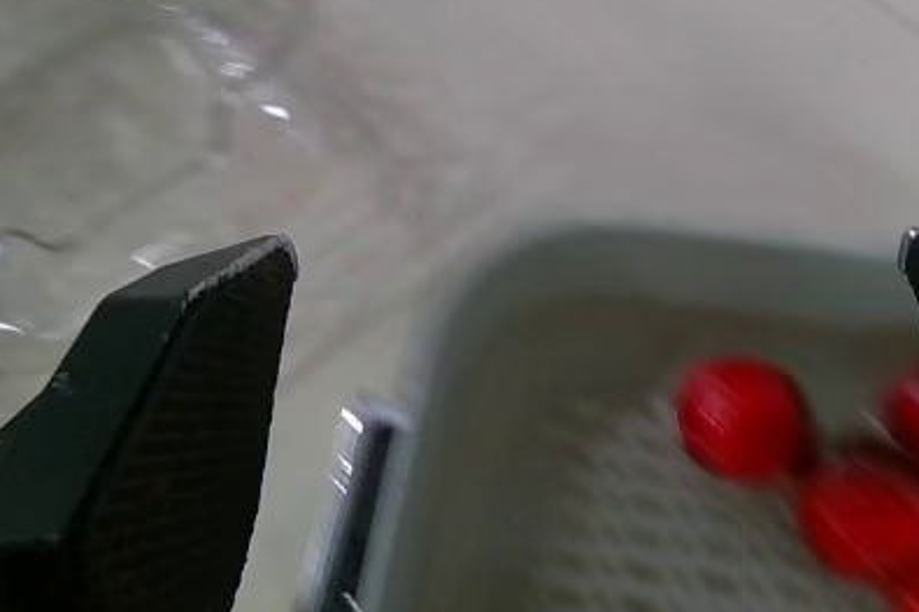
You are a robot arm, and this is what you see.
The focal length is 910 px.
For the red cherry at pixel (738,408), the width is 3 cm.
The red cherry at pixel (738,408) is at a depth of 21 cm.
